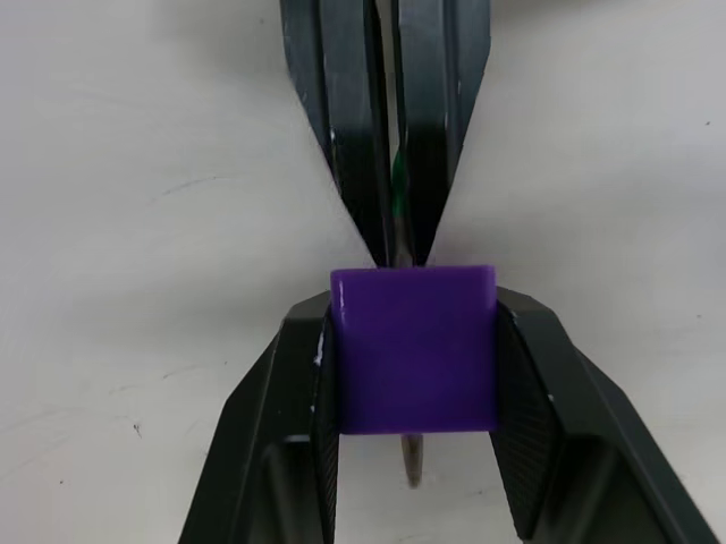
What distance separates the point at [327, 117] from the point at [218, 218] (meters)? -> 0.039 meters
Which of the two, the point at [327, 117] or the point at [530, 244], is further from the camera? -> the point at [530, 244]
Tell me how far into the scene the point at [218, 218] sits, measured from the camera. In meters, please. -> 0.101 meters
Estimate how far the point at [530, 244] lies from the point at [381, 35] in the physical scene. In meters, please. -> 0.053 meters
what depth is the point at [381, 35] at
In meters, please. -> 0.077 meters
How far from the camera would you say the point at [522, 367] is (meters)? -> 0.067 meters
Distance of the point at [339, 104] relative to the point at [522, 367] (meters)? -> 0.052 meters
Work out how far the point at [514, 491] is from the camera's viewpoint. In meters, please. -> 0.071 meters
